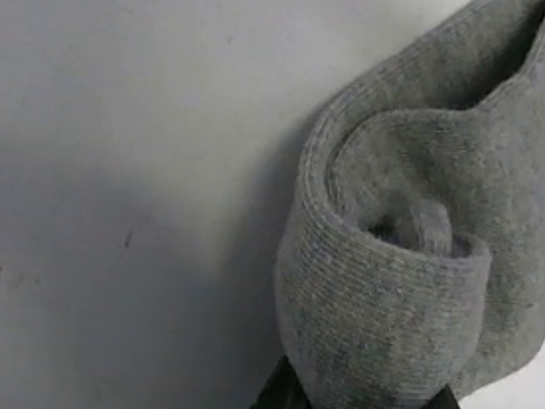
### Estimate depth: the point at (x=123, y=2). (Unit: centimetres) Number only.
12.2

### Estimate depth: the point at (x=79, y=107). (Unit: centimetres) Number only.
12.3

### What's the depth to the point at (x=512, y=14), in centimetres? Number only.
15.5

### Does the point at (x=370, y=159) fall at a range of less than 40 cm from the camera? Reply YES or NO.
YES.

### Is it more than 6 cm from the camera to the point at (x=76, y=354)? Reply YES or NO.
YES.

